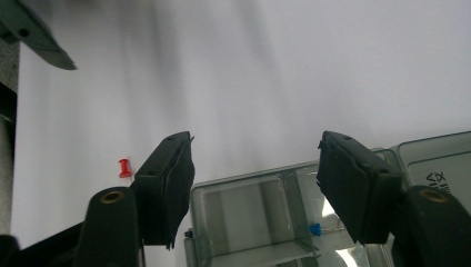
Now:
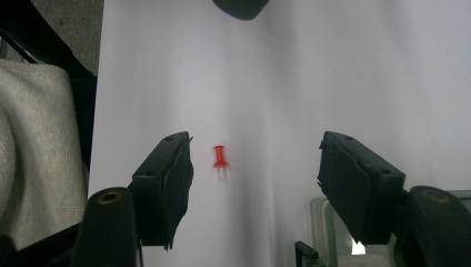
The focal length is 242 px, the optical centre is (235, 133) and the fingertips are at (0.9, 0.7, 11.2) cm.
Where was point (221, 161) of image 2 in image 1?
[125, 172]
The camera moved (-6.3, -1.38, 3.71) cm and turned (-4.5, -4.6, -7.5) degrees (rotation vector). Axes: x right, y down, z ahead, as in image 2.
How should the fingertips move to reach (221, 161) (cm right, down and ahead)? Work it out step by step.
Same point in image 1: (125, 172)
Lens distortion: small
Without the rotation = (125, 172) rotated by (4.5, 4.6, 7.5) degrees = (146, 139)
Parallax in x = 146 - 221 = -75 px
Pixels from centre = 146 - 235 = -89 px
Depth = (focal length * move right - pixels from centre * move ahead) / parallax = (242 * (-6.3) - (-89) * 3.71) / (-75) = (-1524.6 - (-330.19)) / (-75) = -1194.41 / (-75) = 15.9 cm
Right of the camera = (x - centre x) * depth / focal length = (221 - 235) * 15.9 / 242 = -0.9 cm
Down from the camera = (y - centre y) * depth / focal length = (161 - 133) * 15.9 / 242 = 1.8 cm
From the fingertips = (right, down, depth) - fingertips = (-0.9, 1.8, 15.9) - (0.9, 0.7, 11.2) = (-1.8, 1.1, 4.7) cm
Between the fingers? no
